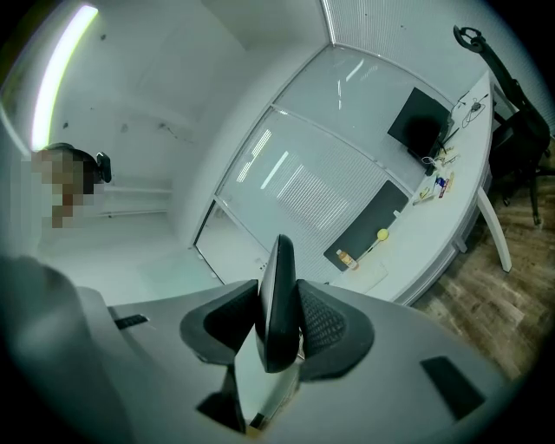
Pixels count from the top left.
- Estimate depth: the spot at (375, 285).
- around 0.54 m
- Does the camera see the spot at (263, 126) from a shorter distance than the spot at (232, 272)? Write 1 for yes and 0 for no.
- 1
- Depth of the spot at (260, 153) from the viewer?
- around 1.26 m
